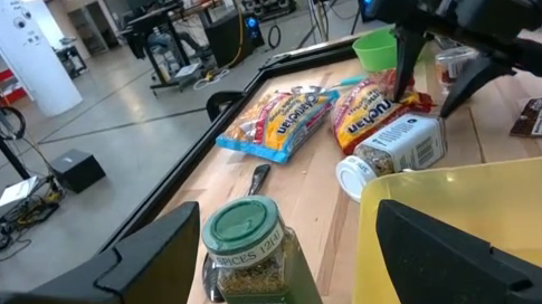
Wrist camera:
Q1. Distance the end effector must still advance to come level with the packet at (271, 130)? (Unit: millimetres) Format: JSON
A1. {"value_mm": 348}

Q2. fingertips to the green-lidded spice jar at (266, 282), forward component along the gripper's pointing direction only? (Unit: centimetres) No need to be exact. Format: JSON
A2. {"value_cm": 7}

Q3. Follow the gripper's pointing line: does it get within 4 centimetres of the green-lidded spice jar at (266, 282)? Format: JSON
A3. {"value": false}

